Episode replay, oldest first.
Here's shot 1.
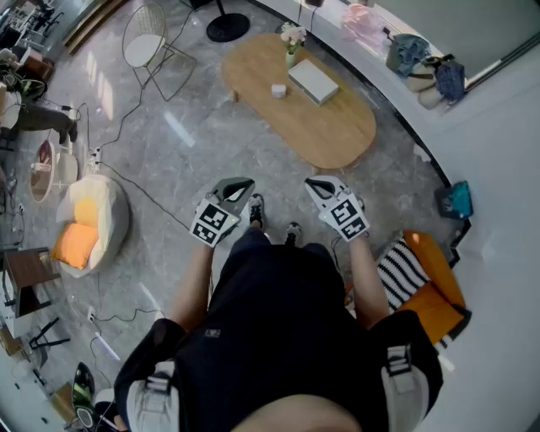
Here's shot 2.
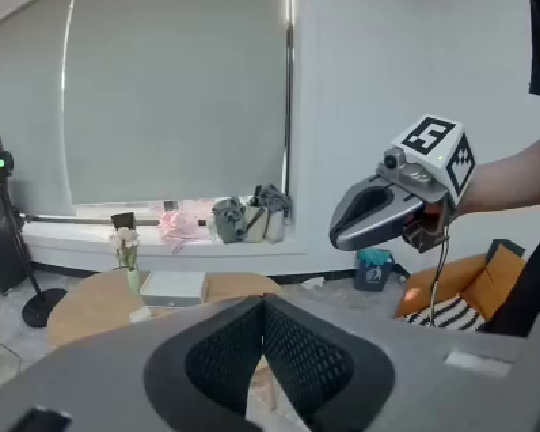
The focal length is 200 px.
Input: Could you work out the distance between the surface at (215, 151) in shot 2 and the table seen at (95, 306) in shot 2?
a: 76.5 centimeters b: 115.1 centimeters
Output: b: 115.1 centimeters
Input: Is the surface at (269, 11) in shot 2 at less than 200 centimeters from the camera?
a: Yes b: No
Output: a: Yes
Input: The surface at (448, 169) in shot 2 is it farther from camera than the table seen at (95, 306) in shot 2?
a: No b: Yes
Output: a: No
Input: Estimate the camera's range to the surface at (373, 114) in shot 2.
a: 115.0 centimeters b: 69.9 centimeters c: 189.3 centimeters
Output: a: 115.0 centimeters
